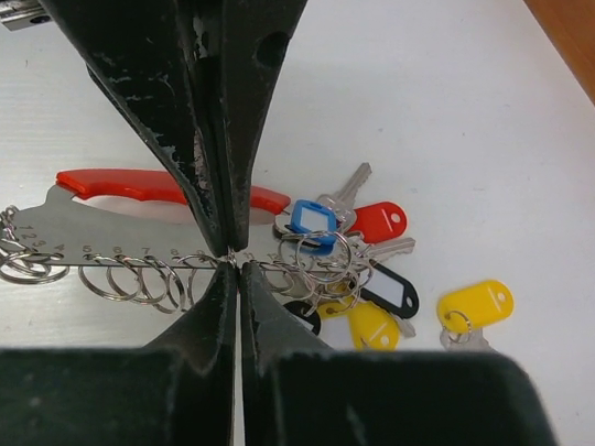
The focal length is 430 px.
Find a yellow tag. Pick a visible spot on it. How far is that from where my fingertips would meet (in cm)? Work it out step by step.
Where the fingertips would meet: pixel (240, 270), depth ≈ 14.9 cm
Yellow tag: pixel (374, 327), depth ≈ 22.3 cm
Forward = object depth - fingertip depth = 22.3 - 14.9 = 7.4 cm
Right of the fingertips ≈ 6.9 cm
Down from the fingertips ≈ 3.8 cm
Total distance = √(forward² + right² + down²) = √(7.4² + 6.9² + 3.8²) = 10.8 cm
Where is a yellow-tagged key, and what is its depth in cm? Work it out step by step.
Pixel: (479, 305)
Edge pixels: (468, 287), (482, 326)
Size in the image = √((482 - 468)² + (326 - 287)²) = 41 px
Actual size ≈ 2.1 cm
Depth = focal length × actual size / size in the image = 430 × 2.1 / 41 = 22.0 cm
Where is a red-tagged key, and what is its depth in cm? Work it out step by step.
Pixel: (381, 220)
Edge pixels: (372, 205), (381, 242)
Size in the image = √((381 - 372)² + (242 - 205)²) = 38 px
Actual size ≈ 2.1 cm
Depth = focal length × actual size / size in the image = 430 × 2.1 / 38 = 23.8 cm
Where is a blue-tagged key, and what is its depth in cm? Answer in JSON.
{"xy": [310, 215], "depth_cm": 19.5}
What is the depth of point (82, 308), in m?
0.205
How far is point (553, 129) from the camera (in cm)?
29.0
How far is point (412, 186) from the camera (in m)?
0.257
